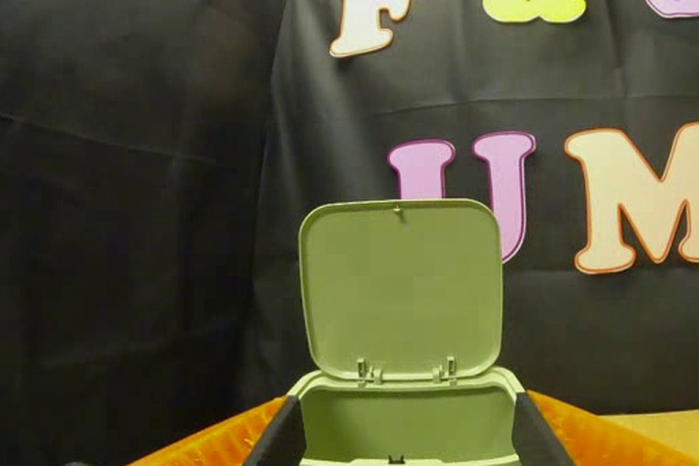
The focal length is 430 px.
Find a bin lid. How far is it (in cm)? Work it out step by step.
Location: (397, 256)
Edge pixels: (302, 294), (501, 287)
Span in the image = sqrt((501 - 302)^2 + (294 - 287)^2) = 199 px
True span: about 18.8 cm
Depth = focal length * true span / span in the image = 430 * 18.8 / 199 = 40.6 cm
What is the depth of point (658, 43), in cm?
71.6
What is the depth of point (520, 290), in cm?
77.7
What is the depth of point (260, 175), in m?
0.978
